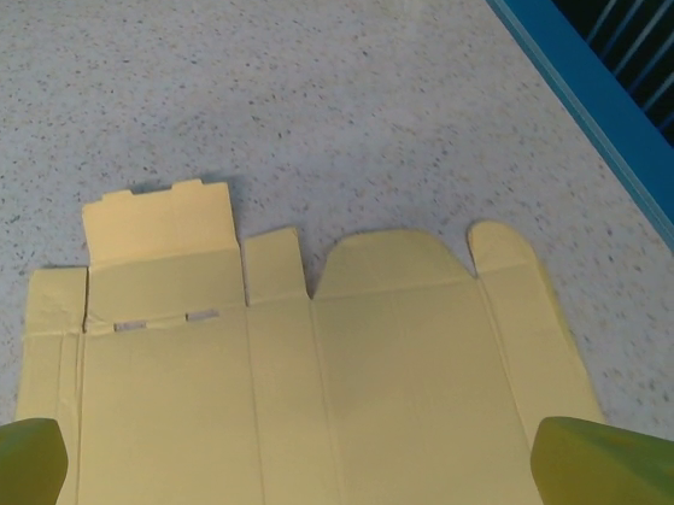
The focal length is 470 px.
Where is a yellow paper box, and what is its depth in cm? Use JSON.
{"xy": [300, 420], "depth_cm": 25.9}
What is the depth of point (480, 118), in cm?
33.4
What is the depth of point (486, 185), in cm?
31.2
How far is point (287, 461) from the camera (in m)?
0.251
